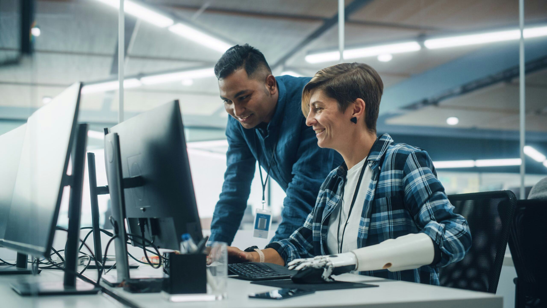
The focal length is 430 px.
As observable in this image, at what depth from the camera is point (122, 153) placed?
1.17m

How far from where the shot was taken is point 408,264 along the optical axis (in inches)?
39.8

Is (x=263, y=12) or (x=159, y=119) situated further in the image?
(x=263, y=12)

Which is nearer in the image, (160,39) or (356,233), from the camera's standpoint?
(356,233)

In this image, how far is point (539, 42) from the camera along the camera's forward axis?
324 centimetres

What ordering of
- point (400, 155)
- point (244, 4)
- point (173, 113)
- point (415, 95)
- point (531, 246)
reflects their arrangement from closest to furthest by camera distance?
point (173, 113) < point (400, 155) < point (531, 246) < point (244, 4) < point (415, 95)

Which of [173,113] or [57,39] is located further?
[57,39]

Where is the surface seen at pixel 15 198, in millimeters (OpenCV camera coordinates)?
(-663, 114, 1110)

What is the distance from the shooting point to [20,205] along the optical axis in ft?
3.46

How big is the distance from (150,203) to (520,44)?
3112 mm

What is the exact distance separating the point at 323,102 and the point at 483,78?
3.10 metres

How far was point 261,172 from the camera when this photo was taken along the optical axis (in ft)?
6.75

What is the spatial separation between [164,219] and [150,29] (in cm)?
285

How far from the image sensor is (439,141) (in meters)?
4.70

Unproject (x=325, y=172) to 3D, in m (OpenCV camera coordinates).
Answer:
(0.21, 0.07, 1.77)

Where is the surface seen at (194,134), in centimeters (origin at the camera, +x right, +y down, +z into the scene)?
(-74, -19, 405)

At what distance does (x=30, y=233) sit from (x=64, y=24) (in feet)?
10.4

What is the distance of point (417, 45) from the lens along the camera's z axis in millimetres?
3885

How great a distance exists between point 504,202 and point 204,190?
2.53 meters

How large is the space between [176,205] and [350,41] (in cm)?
309

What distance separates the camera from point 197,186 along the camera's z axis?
3.34 m

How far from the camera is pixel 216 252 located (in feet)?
2.77

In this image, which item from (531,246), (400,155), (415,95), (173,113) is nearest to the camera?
(173,113)
